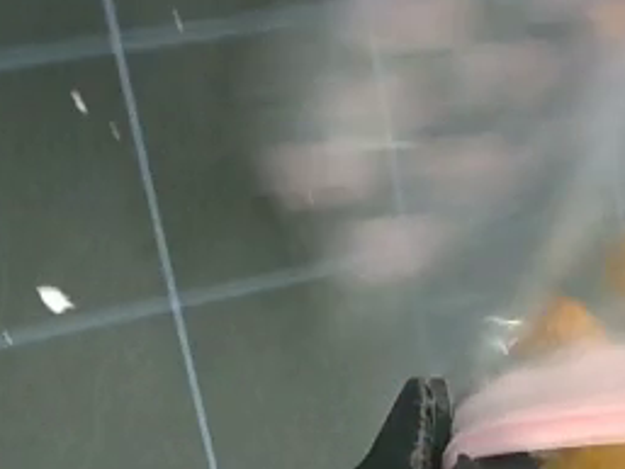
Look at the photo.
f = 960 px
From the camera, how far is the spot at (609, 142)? approximately 0.433 m
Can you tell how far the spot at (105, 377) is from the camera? approximately 0.420 m
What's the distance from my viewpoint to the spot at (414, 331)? approximately 0.442 m
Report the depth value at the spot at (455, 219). approximately 0.439 m
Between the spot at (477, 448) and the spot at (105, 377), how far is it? approximately 0.330 m
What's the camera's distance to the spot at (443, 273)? approximately 0.441 m
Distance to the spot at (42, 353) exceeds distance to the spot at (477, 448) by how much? approximately 0.305 m
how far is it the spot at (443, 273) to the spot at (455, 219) approximately 0.026 m
